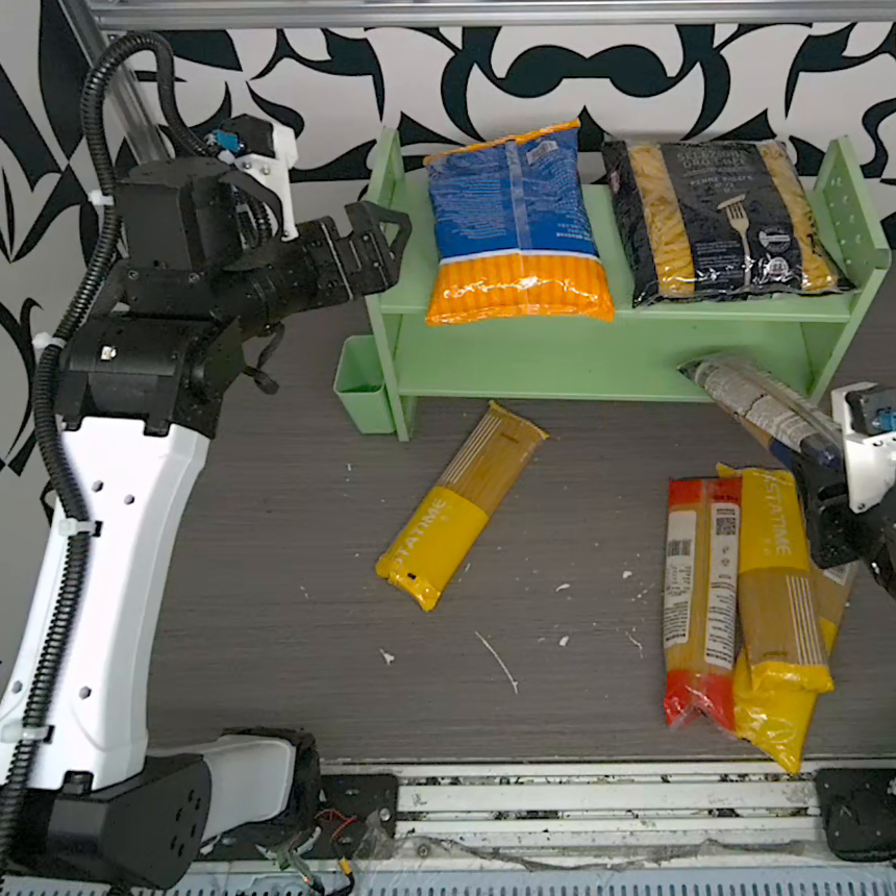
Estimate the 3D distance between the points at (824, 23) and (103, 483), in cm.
94.5
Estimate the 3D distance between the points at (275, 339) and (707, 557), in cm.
54.2
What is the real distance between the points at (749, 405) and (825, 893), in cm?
44.3
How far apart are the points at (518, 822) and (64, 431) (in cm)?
57.7
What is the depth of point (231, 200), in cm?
49.5
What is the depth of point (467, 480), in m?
0.952
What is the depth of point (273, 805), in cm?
62.3
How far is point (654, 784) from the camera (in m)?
0.782
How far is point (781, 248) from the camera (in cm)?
78.1
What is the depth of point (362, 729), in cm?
81.1
